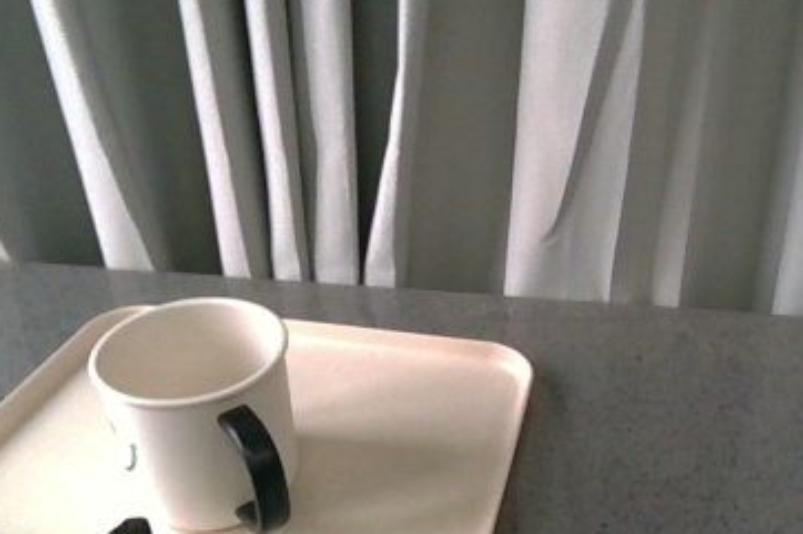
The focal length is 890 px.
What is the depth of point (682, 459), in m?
0.489
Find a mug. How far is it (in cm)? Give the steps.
Position in the image: (191, 373)
Edge pixels: (183, 302), (202, 529)
Size in pixels = √((202 - 183)² + (529 - 302)²) = 228 px
True size ≈ 11.5 cm
Depth = focal length × true size / size in pixels = 890 × 11.5 / 228 = 44.9 cm
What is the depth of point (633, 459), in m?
0.489
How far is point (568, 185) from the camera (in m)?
0.574
